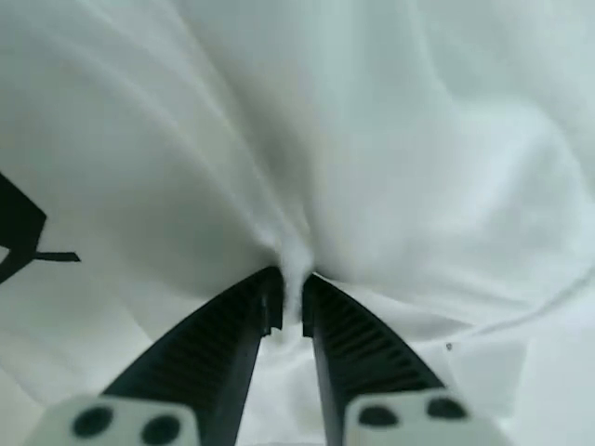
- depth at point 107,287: 131 millimetres
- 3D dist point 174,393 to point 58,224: 66 millimetres
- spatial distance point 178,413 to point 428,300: 91 millimetres
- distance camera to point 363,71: 104 millimetres
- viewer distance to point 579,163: 115 millimetres
